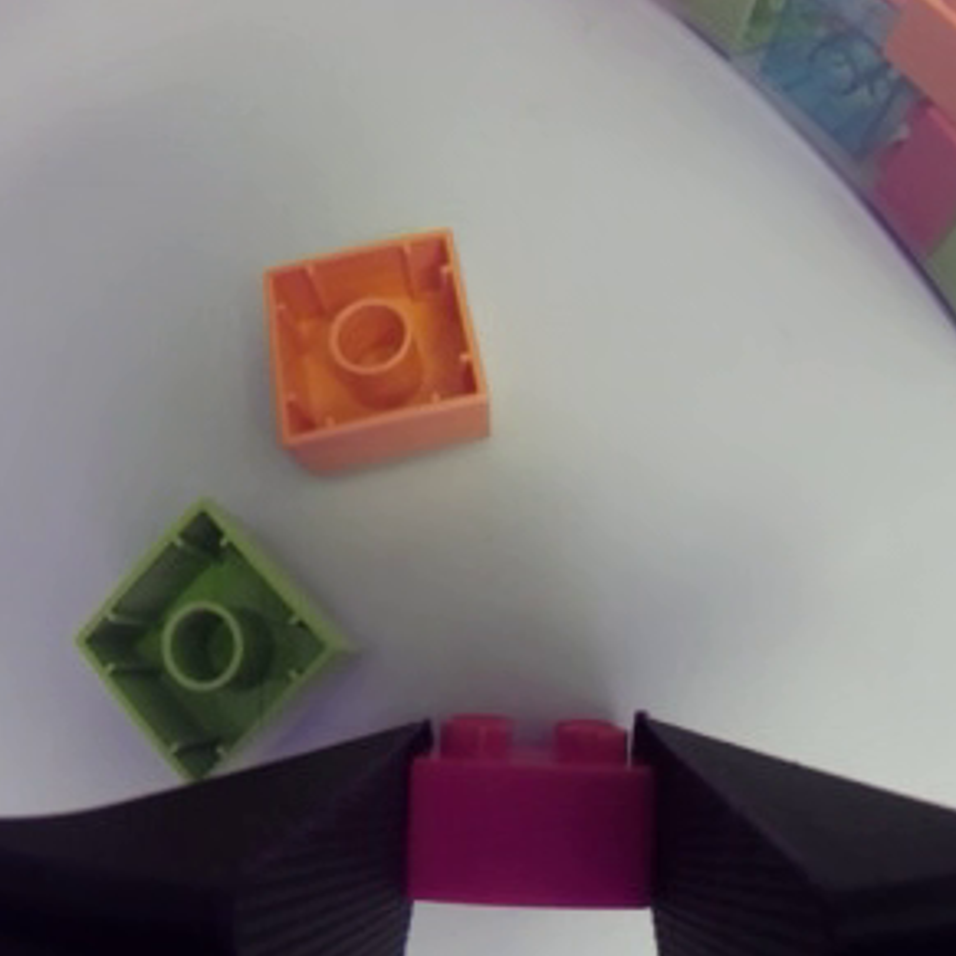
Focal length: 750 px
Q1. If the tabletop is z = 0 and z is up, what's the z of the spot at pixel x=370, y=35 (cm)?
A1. 0.0 cm

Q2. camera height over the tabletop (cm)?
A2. 12.6 cm

